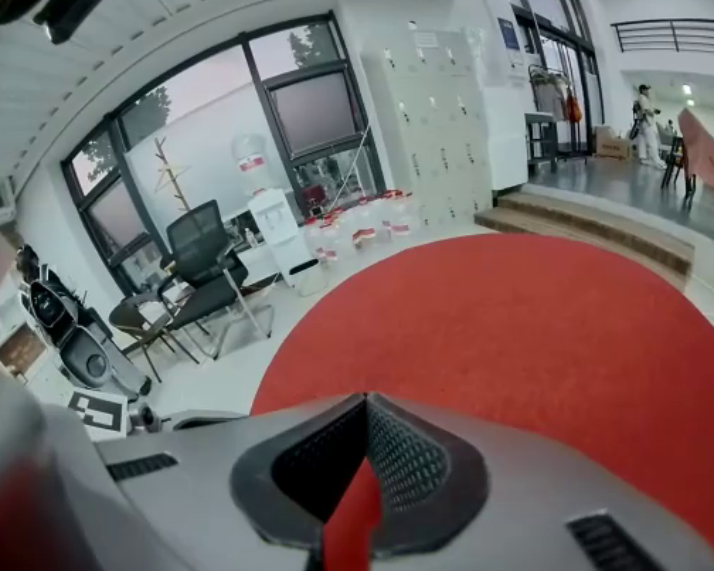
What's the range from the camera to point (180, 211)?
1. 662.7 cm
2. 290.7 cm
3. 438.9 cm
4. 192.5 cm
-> 4
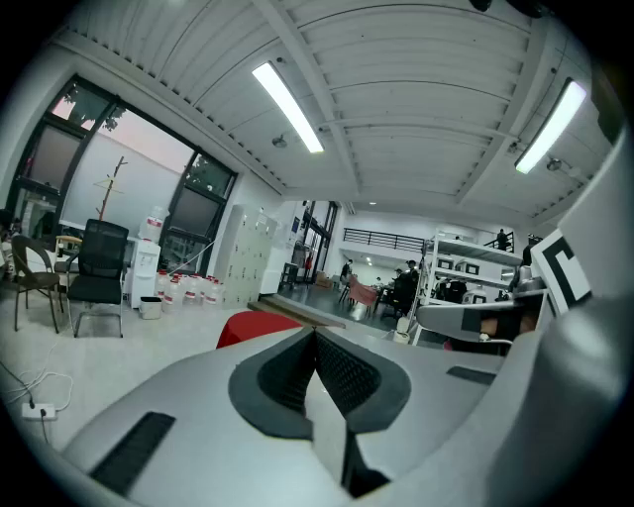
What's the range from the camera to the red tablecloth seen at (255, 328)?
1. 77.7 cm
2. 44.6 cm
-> 1
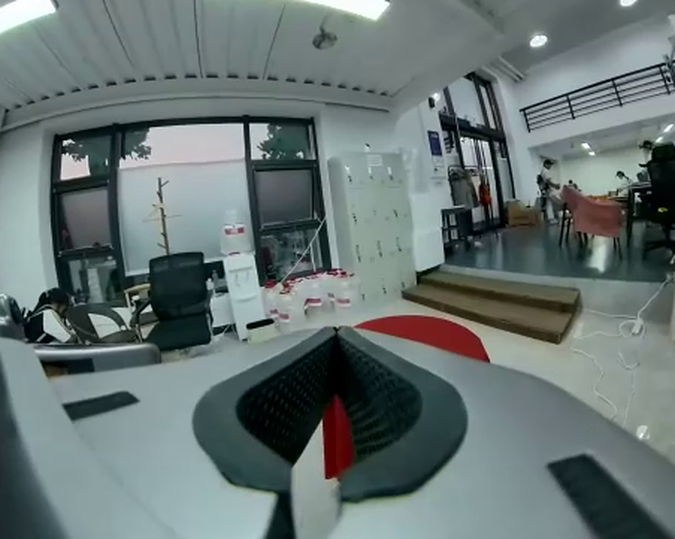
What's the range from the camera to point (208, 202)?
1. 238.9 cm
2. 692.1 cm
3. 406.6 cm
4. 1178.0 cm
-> 1
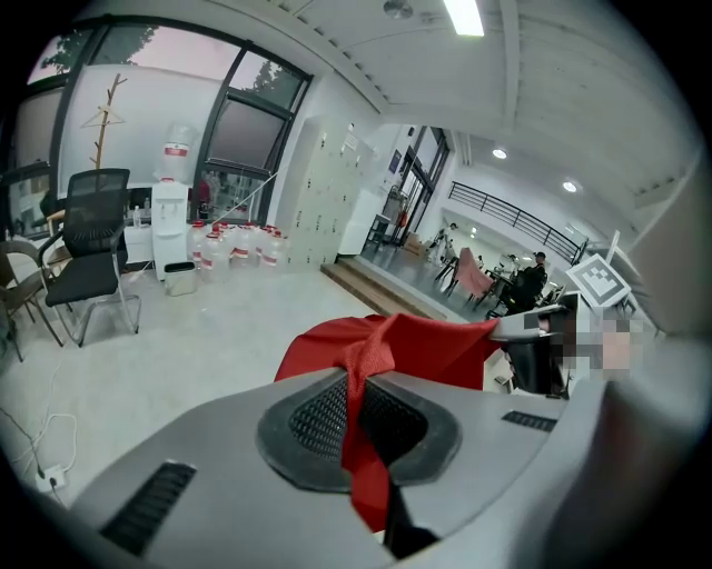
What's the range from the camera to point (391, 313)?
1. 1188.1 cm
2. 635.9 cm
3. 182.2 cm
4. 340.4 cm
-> 3
